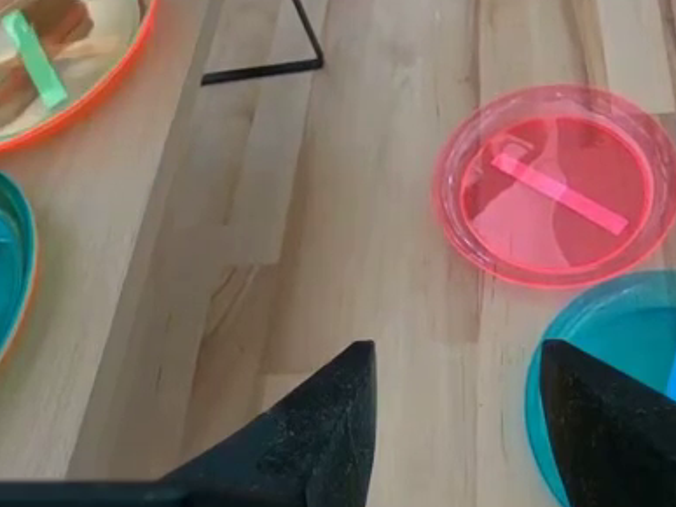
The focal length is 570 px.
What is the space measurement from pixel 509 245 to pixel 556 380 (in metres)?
0.28

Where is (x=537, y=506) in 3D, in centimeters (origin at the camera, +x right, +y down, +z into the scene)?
(10.5, 13.3, 28.3)

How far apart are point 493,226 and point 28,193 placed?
0.854 ft

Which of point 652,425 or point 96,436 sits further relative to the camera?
point 96,436

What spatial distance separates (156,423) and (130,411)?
2.3 centimetres

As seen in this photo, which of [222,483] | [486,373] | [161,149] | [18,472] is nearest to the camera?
[222,483]

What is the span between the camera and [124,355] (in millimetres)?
242

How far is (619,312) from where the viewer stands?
31.2 centimetres

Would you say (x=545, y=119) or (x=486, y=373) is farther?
(x=545, y=119)

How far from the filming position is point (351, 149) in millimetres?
435

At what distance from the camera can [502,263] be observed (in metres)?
0.35

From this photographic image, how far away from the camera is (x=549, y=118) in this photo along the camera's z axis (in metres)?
0.39

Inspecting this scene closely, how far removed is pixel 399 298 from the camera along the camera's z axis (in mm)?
365

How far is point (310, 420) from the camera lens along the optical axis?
0.07 m

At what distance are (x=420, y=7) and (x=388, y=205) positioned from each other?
201mm

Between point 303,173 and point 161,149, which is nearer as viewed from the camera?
point 161,149

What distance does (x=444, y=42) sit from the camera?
45.9 centimetres

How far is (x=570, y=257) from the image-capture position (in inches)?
13.34

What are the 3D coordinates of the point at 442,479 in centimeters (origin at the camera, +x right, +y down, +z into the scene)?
(5.8, 12.5, 30.5)

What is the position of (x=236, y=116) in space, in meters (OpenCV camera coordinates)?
(-0.083, -0.115, 0.490)

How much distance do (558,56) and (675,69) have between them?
85mm

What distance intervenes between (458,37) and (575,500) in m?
0.43

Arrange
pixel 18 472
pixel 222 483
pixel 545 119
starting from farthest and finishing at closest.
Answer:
pixel 545 119
pixel 18 472
pixel 222 483
